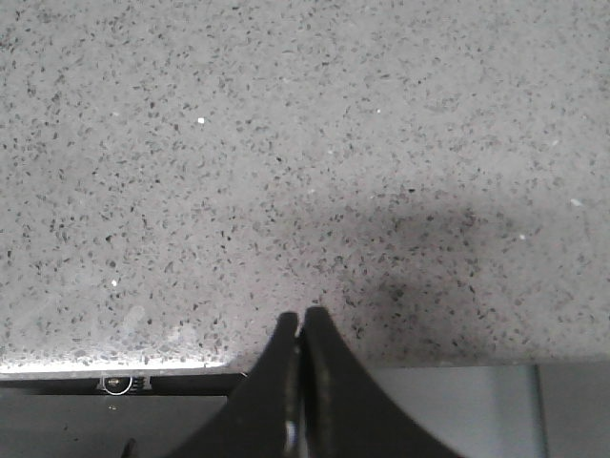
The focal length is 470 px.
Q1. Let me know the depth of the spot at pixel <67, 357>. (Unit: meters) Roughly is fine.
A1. 0.19 m

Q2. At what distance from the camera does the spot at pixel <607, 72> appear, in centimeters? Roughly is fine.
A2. 23 cm

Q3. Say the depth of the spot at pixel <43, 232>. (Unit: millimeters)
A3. 199 mm

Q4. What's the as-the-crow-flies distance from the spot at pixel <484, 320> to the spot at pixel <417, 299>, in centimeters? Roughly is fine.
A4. 3 cm

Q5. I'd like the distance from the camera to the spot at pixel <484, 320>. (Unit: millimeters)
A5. 200 mm

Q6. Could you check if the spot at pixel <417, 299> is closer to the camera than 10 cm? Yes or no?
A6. no

